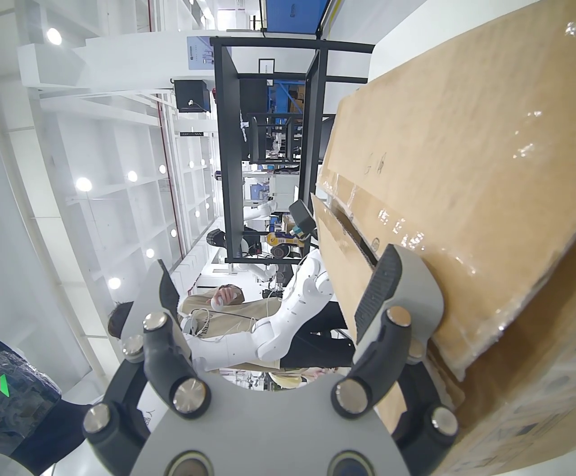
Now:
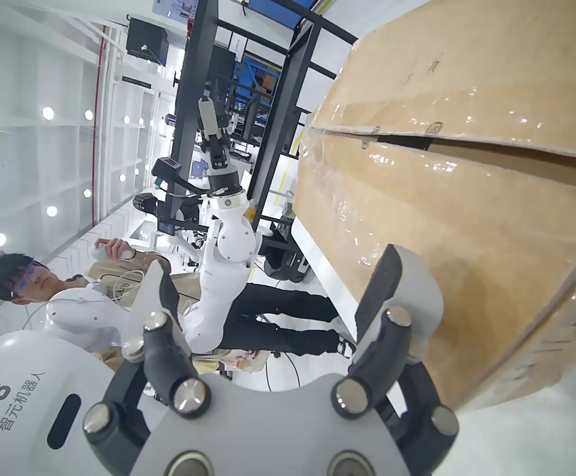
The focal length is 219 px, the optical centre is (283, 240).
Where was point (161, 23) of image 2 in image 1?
[198, 76]
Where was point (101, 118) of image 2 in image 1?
[172, 169]
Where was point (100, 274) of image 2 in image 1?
[191, 309]
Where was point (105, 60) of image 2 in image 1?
[165, 120]
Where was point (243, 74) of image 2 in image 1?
[278, 94]
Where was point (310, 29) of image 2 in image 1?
[318, 55]
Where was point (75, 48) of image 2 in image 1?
[140, 117]
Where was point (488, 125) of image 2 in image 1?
hidden
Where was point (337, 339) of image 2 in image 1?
hidden
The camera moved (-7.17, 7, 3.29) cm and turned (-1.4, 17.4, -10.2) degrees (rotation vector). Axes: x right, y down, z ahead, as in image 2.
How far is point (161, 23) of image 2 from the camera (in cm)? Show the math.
Same point in image 1: (198, 76)
Lens distortion: too large to triangulate
Depth by eye ≈ 250.1 cm
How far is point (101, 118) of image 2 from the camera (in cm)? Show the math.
Same point in image 1: (172, 169)
Lens distortion: too large to triangulate
Depth by eye ≈ 392.8 cm
